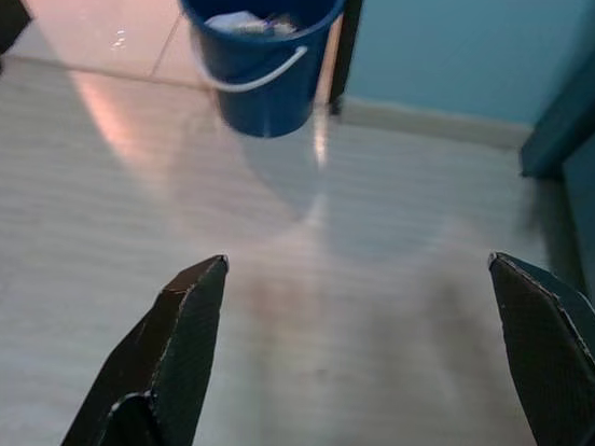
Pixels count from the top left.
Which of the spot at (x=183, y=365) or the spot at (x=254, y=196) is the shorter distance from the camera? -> the spot at (x=183, y=365)
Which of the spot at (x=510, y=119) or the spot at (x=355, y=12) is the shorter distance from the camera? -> the spot at (x=355, y=12)
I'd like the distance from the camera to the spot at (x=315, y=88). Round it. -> 89 centimetres
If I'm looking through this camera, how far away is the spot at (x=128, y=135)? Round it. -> 92 centimetres
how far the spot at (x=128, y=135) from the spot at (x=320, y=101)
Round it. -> 43 centimetres
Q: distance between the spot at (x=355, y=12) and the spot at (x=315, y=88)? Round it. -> 18 centimetres
